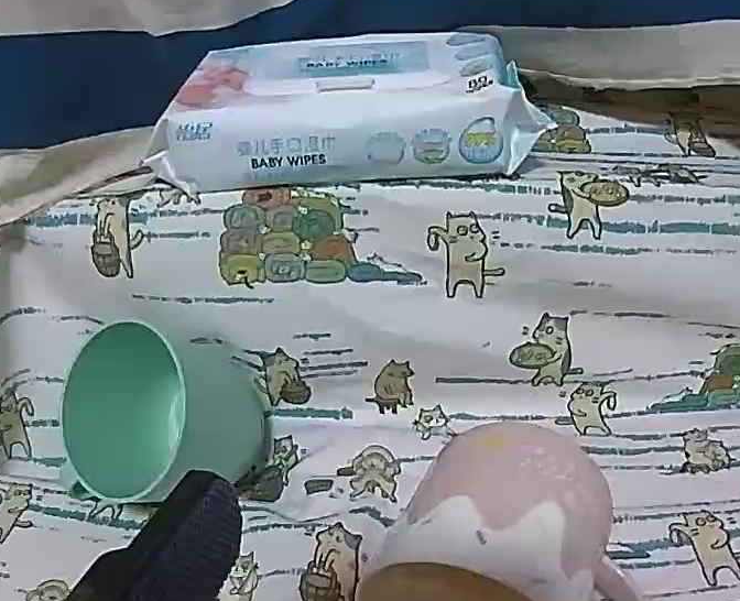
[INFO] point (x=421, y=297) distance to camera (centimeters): 37.7
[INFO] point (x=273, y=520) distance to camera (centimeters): 33.6
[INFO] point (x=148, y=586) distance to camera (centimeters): 8.5
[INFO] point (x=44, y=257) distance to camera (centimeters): 37.6
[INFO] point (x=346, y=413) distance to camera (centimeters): 41.8
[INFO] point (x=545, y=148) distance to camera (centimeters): 42.5
